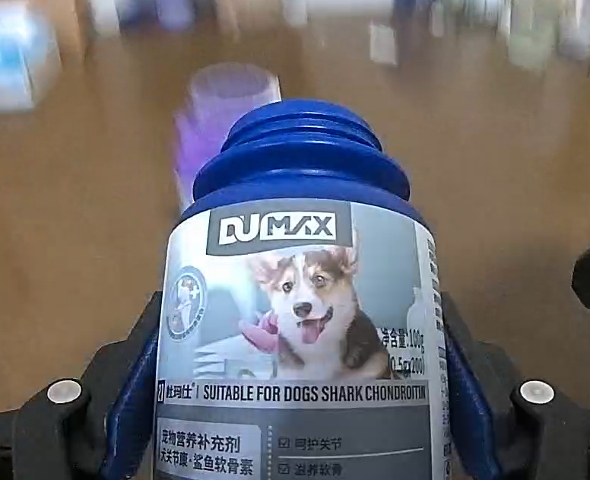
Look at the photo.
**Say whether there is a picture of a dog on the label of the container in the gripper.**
Yes, there is.

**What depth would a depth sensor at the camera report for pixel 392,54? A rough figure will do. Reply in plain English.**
Its depth is about 546mm.

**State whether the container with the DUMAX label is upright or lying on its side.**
It is upright.

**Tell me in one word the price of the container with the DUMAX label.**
Unknown

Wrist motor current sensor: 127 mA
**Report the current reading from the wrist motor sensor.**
127 mA

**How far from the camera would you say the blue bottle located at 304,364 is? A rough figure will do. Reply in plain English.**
Looks like 76mm.

